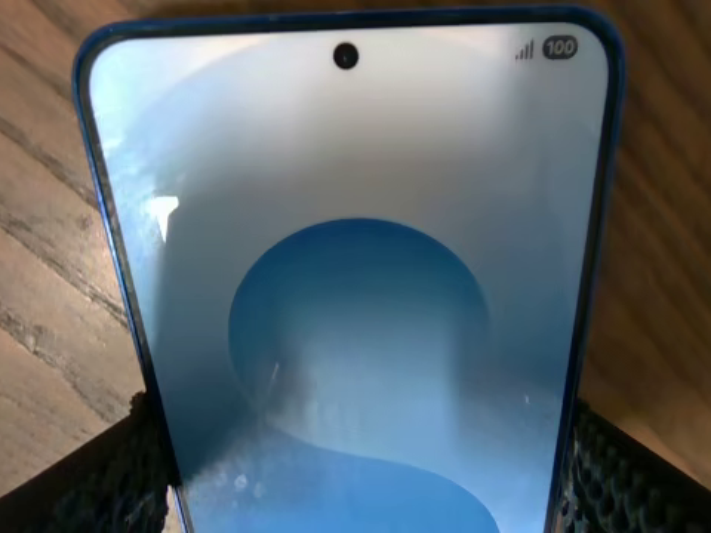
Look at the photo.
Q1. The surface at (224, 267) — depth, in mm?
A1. About 72 mm

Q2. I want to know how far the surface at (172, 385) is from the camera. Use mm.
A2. About 81 mm

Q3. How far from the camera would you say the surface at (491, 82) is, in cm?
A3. About 6 cm

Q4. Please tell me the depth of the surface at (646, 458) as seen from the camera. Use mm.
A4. About 71 mm

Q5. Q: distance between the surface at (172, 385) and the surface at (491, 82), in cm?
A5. About 7 cm

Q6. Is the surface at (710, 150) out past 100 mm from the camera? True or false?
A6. False

